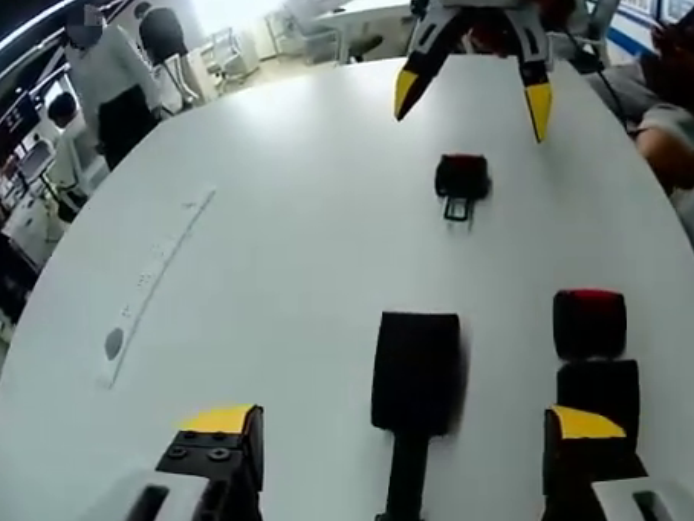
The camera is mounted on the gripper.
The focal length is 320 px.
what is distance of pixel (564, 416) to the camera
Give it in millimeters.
79
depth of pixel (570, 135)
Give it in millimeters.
302
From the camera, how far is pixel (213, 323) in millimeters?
267
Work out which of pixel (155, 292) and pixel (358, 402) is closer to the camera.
pixel (358, 402)
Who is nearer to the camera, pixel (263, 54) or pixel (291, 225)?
pixel (291, 225)
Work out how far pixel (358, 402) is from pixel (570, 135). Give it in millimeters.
374
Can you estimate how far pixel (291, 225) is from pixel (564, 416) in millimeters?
283
